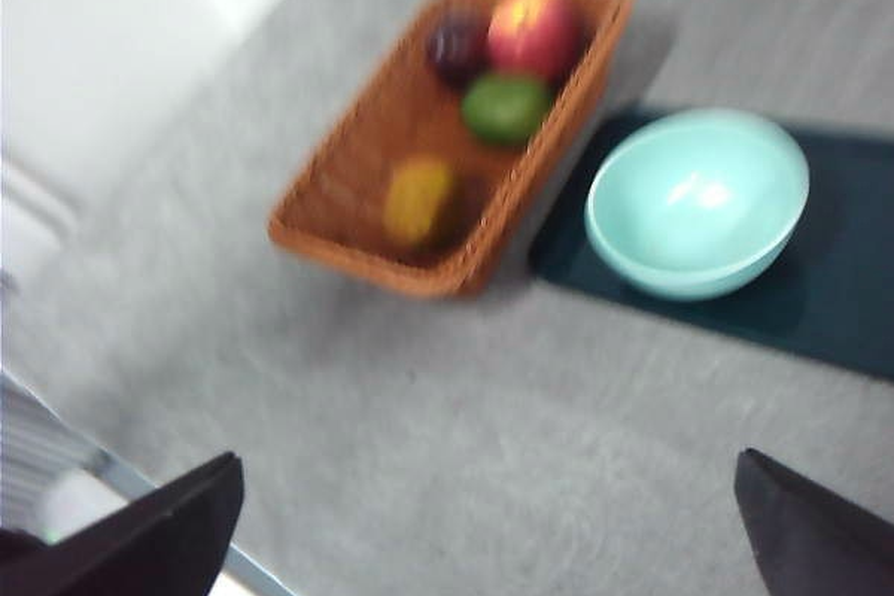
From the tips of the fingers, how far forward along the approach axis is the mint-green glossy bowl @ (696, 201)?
roughly 330 mm
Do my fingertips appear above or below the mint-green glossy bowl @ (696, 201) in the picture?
below
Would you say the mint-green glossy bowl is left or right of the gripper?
right
